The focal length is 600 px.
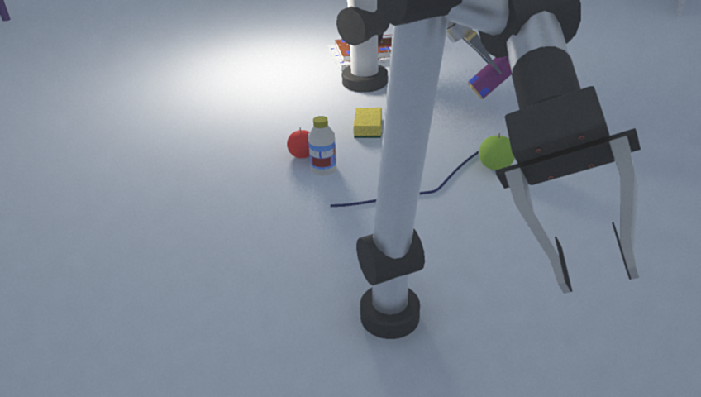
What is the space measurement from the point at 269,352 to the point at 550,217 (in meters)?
0.570

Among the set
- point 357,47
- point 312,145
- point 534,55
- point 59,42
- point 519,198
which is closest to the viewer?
point 519,198

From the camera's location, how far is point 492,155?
119.6 centimetres

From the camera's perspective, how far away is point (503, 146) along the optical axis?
119.3 centimetres

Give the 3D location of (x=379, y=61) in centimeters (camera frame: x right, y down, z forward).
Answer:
(8.3, -38.8, 170.1)

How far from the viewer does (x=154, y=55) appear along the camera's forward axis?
1.849 meters

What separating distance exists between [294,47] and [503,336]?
49.72 inches

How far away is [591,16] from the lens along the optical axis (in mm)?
2007

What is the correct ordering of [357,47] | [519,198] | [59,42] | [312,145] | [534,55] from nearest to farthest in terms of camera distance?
1. [519,198]
2. [534,55]
3. [312,145]
4. [357,47]
5. [59,42]

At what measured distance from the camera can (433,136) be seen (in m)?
1.366

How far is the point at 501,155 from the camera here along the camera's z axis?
3.911 ft

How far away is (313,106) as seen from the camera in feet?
4.974

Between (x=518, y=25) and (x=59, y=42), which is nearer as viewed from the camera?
(x=518, y=25)

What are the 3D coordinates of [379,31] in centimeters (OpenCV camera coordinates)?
(7.5, -42.4, 152.5)

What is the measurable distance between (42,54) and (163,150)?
2.770 ft

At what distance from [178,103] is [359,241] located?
913 millimetres

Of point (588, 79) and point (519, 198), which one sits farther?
point (588, 79)

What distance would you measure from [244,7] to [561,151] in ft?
6.378

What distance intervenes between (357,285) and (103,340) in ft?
1.284

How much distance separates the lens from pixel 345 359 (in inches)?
33.21

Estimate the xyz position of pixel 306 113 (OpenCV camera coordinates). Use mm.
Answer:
(-109, -209, 1483)

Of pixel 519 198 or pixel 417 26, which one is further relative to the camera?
pixel 417 26

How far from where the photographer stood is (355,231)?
3.560 ft
